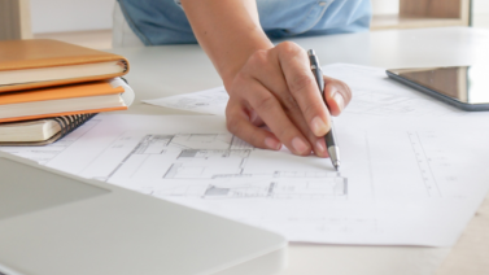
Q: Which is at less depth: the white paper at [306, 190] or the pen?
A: The white paper.
